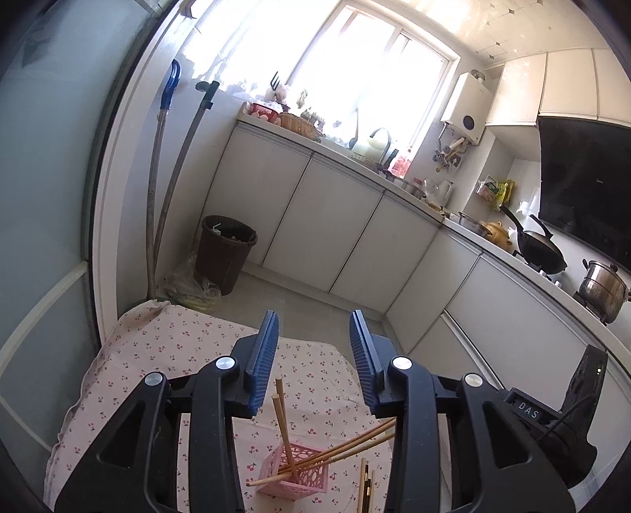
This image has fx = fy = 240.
how much farther is the point at x=241, y=239 compared to the point at x=120, y=237
A) 65.3 cm B) 35.0 cm
A

Estimate the camera's range to the point at x=158, y=343.
A) 40.1 cm B) 65.1 cm
A

The point at x=233, y=108 or the point at x=502, y=124: which one is farther away from the camera?
A) the point at x=233, y=108 B) the point at x=502, y=124
B

How far from the camera would you say the point at x=288, y=287 is?
A) 36.0 cm B) 86.2 cm C) 55.7 cm D) 133.2 cm
D

Calculate the distance from the point at x=241, y=239 to the point at x=502, y=124.
A) 41.3 cm B) 173.9 cm C) 84.7 cm D) 356.9 cm
B

